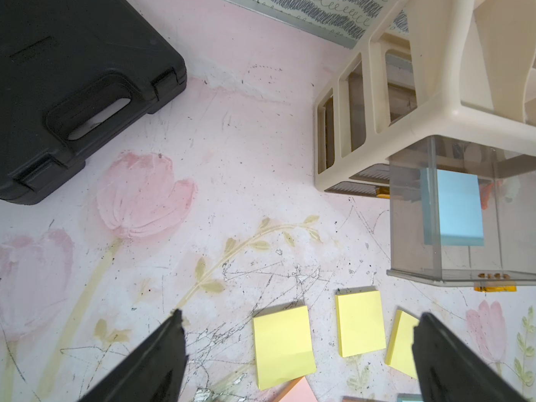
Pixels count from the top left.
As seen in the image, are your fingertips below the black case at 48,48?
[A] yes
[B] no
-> [A]
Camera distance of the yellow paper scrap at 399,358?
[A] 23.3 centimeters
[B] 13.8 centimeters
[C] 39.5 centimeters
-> [C]
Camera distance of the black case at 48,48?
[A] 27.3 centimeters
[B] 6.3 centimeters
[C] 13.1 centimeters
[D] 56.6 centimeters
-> [A]
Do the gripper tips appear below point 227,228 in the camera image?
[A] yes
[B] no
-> [A]
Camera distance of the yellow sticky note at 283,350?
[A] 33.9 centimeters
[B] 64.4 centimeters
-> [A]
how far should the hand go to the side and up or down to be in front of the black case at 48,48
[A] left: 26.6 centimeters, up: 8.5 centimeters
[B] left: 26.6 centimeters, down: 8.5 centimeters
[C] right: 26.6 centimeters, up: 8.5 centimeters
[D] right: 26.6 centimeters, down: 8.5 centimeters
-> [A]
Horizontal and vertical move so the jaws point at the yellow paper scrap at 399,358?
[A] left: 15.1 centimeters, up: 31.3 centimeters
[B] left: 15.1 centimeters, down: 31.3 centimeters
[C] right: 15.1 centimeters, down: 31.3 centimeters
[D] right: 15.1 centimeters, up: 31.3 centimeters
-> [C]
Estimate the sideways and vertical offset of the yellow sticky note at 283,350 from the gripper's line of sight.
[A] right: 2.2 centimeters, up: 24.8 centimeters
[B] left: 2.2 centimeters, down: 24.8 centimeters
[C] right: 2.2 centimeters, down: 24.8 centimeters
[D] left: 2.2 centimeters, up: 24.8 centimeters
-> [B]
